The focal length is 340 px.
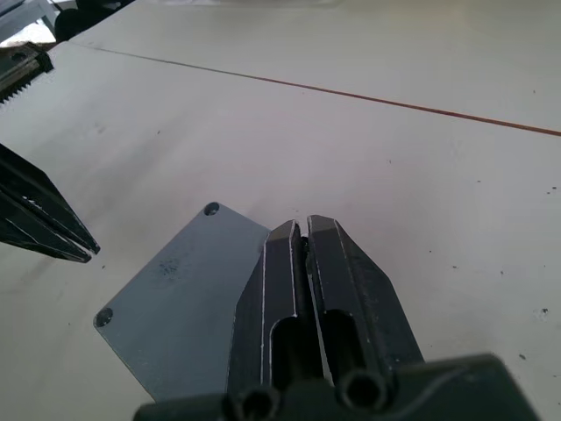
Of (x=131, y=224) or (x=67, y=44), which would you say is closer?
(x=131, y=224)

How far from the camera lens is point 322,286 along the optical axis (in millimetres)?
66

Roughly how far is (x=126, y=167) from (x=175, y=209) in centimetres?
7.4

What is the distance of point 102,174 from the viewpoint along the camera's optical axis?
0.871 feet

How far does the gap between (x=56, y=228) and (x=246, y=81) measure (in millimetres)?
239

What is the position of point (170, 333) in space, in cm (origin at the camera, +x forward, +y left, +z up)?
(11.0, 3.6, -4.0)

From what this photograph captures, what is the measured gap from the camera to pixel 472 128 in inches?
9.14

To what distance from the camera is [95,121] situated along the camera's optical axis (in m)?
0.33

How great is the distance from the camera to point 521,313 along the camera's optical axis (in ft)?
0.48

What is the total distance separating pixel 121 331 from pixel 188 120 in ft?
0.74

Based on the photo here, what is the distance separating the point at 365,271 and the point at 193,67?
1.196 feet

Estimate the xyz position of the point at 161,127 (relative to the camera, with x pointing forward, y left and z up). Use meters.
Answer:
(0.303, 0.106, 0.071)

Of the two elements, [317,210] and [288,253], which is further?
[317,210]

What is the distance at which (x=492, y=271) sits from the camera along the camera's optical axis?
0.529 feet

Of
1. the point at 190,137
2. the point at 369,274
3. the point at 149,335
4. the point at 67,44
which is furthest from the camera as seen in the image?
the point at 67,44

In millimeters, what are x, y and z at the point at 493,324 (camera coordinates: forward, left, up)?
(145, -90, -50)

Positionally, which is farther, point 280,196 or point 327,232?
point 280,196

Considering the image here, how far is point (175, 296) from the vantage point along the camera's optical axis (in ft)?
0.39

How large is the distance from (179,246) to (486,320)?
0.13 m

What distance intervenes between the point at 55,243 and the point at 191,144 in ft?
0.49

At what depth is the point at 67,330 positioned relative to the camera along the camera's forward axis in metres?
0.17

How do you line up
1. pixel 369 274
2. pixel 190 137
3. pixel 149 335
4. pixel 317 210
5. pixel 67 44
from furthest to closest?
pixel 67 44
pixel 190 137
pixel 317 210
pixel 149 335
pixel 369 274

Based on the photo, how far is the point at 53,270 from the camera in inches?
7.89
